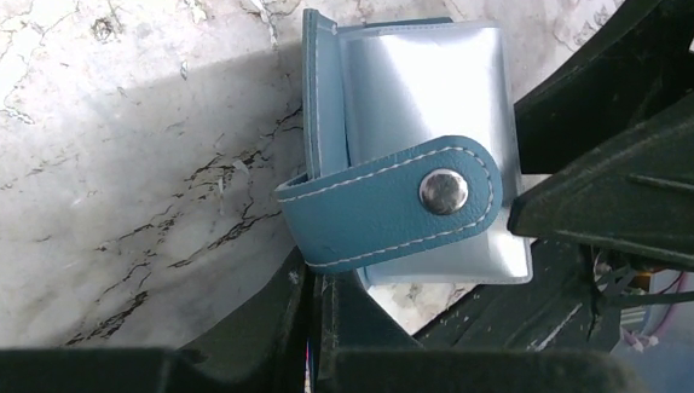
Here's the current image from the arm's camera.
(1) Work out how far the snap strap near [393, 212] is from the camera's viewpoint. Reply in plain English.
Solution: 4.4 inches or so.
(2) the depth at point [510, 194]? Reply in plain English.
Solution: Approximately 6.4 inches.
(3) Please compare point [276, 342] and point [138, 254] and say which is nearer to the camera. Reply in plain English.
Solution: That would be point [276, 342].
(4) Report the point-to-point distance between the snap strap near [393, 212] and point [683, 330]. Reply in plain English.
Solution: roughly 23.3 inches
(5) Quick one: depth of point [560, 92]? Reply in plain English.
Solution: 7.4 inches or so.
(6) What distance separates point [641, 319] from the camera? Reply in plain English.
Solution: Maybe 18.1 inches.
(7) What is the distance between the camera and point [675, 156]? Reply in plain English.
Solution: 5.9 inches or so.
